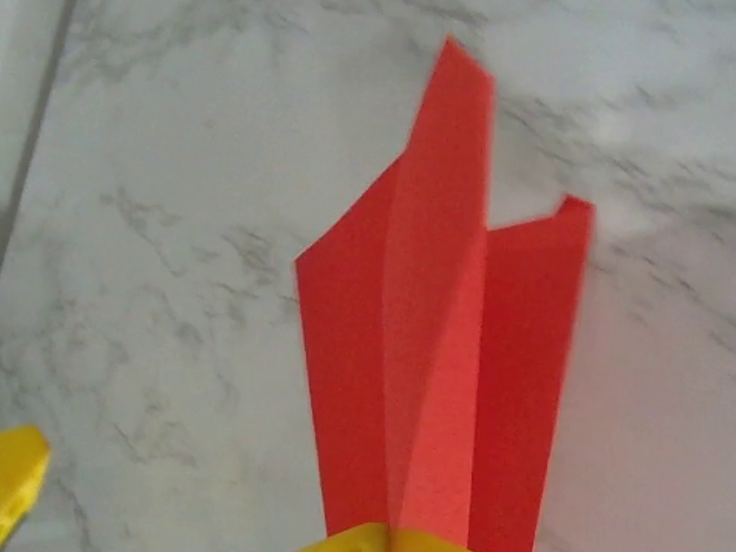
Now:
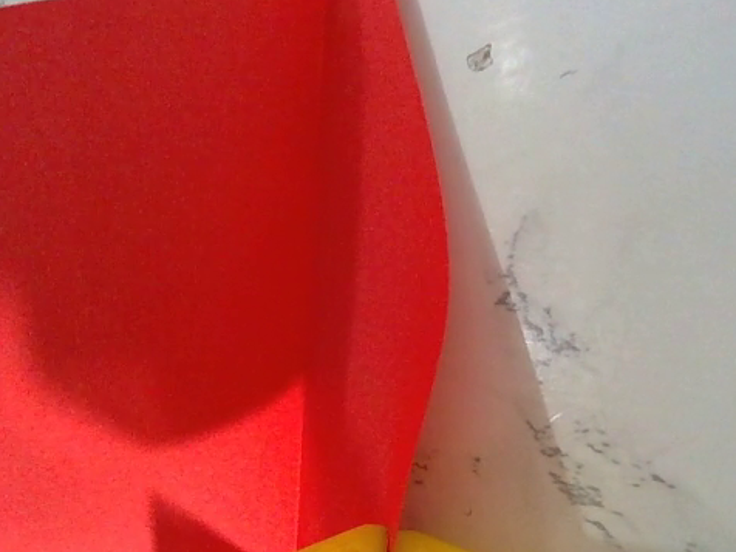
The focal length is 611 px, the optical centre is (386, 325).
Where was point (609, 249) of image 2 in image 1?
out of view
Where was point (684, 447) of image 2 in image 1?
out of view
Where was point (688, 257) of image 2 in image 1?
out of view
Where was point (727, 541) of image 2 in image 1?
out of view
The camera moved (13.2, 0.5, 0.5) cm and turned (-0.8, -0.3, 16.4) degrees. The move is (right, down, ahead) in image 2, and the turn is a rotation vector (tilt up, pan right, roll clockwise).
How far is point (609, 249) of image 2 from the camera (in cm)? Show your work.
Match in image 1: out of view, so can't triangulate
Estimated depth ≈ 7.4 cm
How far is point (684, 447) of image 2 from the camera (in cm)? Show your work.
Match in image 1: out of view, so can't triangulate
Estimated depth ≈ 6.9 cm
